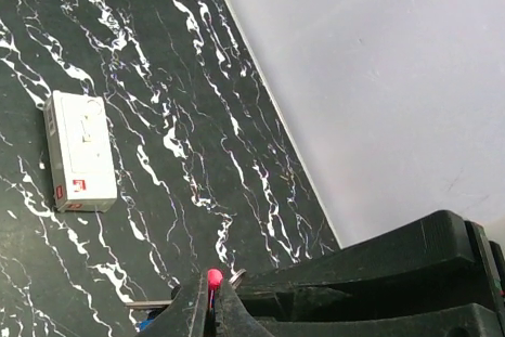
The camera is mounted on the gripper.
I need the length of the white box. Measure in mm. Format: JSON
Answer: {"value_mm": 117}
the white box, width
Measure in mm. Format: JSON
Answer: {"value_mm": 60}
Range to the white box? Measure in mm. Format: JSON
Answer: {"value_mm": 415}
